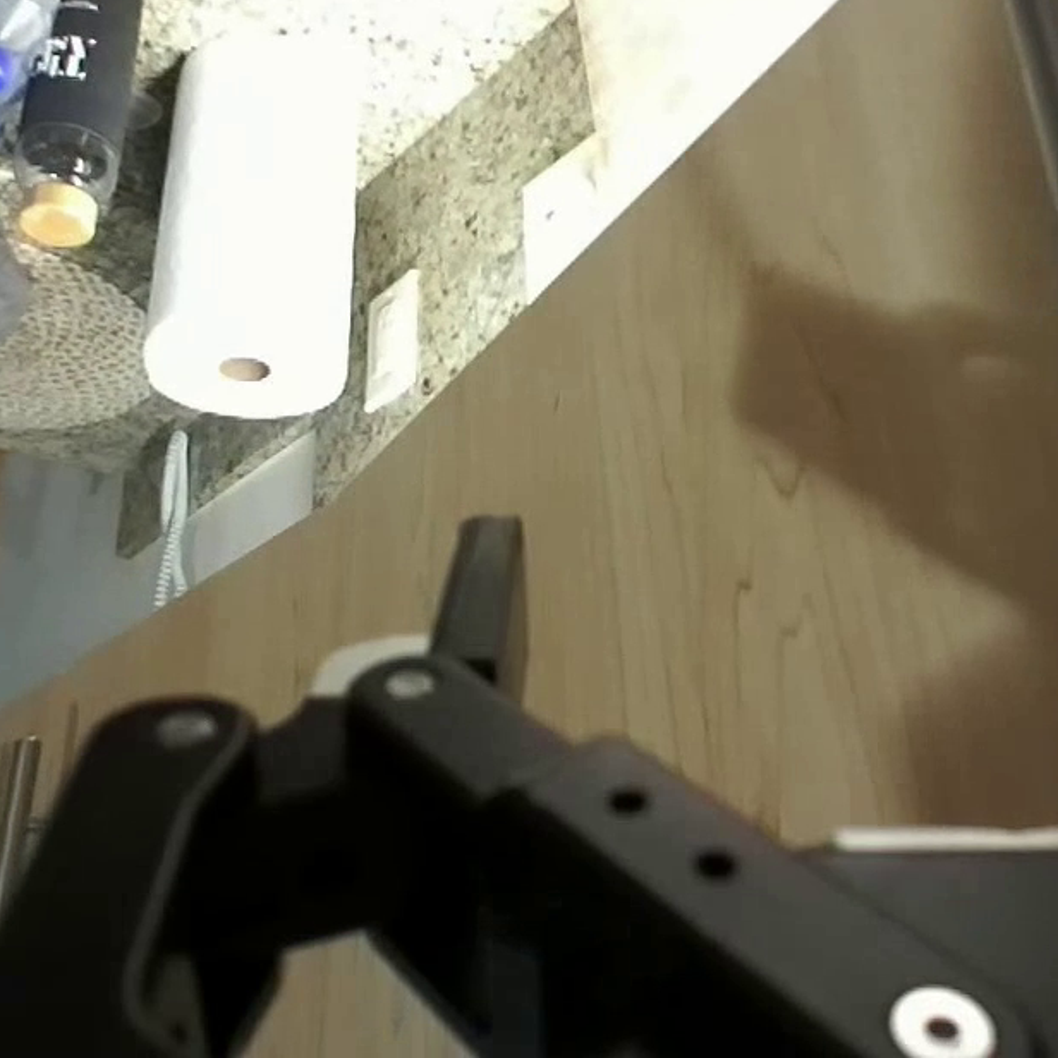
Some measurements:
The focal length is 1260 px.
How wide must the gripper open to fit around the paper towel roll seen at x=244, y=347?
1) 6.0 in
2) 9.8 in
1)
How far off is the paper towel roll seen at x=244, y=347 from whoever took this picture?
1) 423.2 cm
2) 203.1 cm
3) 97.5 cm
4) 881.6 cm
3)
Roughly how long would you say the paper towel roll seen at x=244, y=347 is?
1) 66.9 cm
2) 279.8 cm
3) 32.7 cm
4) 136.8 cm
3)
